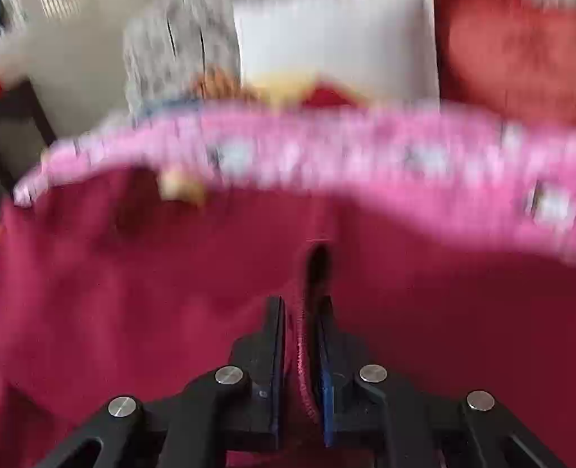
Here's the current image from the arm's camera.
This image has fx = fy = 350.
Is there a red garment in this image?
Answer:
Yes.
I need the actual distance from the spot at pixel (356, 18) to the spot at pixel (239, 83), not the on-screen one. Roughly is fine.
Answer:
25 cm.
